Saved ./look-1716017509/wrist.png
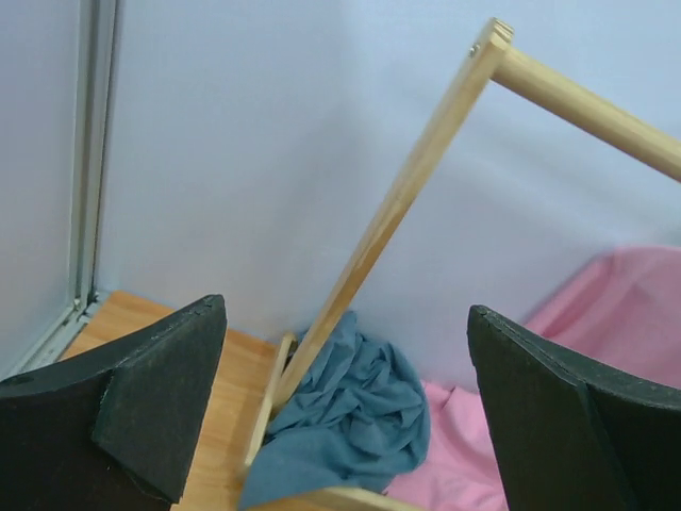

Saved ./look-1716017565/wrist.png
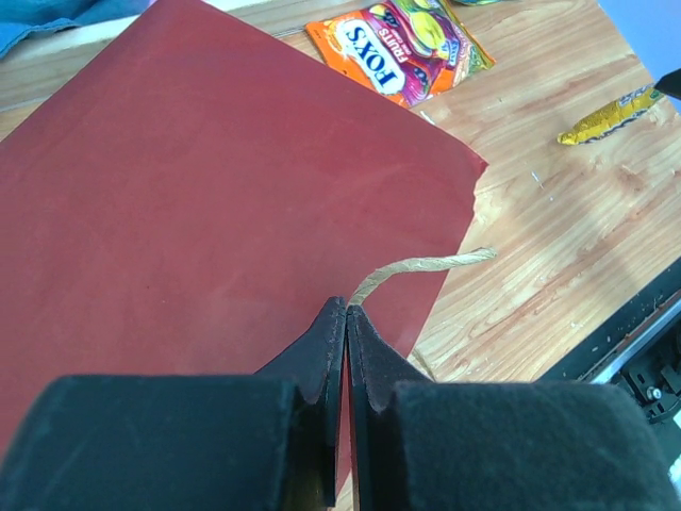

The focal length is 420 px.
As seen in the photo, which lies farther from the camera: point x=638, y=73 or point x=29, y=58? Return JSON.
{"value": "point x=638, y=73"}
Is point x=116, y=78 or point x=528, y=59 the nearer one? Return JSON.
{"value": "point x=116, y=78"}
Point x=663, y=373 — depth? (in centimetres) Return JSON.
{"value_cm": 44.5}
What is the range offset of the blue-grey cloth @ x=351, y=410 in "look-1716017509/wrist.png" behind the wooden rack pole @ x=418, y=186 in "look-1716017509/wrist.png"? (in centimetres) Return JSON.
{"value_cm": 23.9}
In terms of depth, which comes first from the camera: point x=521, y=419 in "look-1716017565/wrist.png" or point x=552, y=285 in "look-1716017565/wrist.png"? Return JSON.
{"value": "point x=521, y=419 in \"look-1716017565/wrist.png\""}
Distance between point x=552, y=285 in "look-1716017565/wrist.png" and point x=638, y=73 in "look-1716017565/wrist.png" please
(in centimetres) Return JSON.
{"value_cm": 37.6}
